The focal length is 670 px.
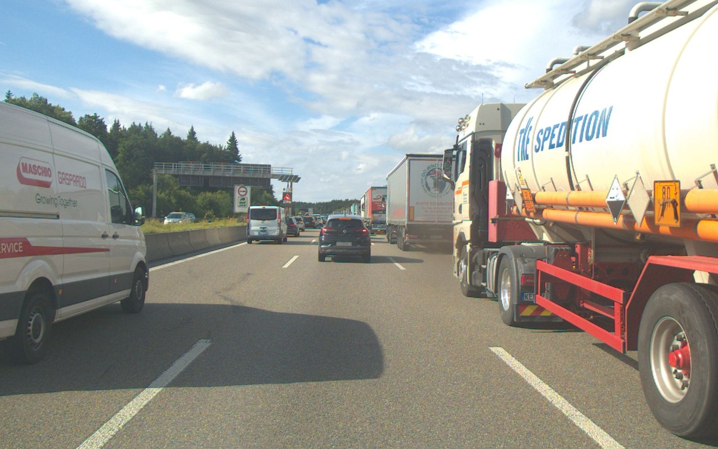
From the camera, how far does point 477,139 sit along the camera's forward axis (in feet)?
41.2

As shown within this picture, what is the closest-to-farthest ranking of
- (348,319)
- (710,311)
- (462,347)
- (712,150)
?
(710,311) → (712,150) → (462,347) → (348,319)

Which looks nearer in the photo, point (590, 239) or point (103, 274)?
point (590, 239)

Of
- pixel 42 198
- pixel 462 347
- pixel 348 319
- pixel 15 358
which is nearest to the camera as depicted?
pixel 15 358

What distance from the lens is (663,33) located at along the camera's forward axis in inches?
266

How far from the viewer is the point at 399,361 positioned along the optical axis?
709 cm

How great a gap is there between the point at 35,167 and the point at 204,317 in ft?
12.6

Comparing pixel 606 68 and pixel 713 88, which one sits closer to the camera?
pixel 713 88

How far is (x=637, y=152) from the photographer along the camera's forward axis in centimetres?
599

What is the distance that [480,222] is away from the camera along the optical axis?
12884 mm

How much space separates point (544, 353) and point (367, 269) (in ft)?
37.8

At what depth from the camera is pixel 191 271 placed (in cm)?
1843

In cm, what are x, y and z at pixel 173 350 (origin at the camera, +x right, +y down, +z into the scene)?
(-210, 136, 760)

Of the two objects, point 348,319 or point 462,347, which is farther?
point 348,319

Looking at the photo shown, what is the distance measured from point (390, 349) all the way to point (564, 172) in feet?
9.49

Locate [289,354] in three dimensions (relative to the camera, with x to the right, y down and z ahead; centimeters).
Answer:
(-76, 136, 736)

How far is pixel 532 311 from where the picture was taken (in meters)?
9.11

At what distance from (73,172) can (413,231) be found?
22.5 m

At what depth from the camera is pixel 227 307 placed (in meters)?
11.3

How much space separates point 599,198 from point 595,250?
1.87 meters

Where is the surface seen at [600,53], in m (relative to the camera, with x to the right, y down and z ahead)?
(2.91, -1.96, 8.01)

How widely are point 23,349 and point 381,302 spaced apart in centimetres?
669

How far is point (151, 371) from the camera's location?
6.55 meters
